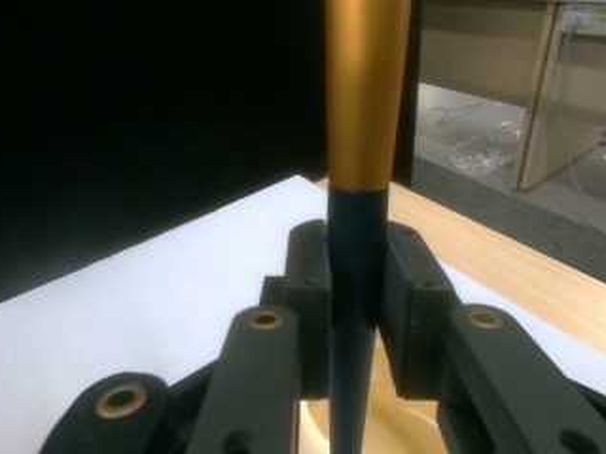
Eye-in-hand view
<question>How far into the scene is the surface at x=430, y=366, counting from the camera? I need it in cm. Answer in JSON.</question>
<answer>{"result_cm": 7.4}</answer>
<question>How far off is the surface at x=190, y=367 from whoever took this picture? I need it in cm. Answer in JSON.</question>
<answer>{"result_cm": 31.1}</answer>
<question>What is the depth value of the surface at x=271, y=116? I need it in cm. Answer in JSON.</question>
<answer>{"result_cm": 58.1}</answer>
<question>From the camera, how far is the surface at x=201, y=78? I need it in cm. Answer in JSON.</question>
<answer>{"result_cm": 50.2}</answer>
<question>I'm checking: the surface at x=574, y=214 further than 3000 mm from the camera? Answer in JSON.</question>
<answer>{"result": false}</answer>
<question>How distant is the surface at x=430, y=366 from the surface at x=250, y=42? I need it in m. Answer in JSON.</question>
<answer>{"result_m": 0.522}</answer>
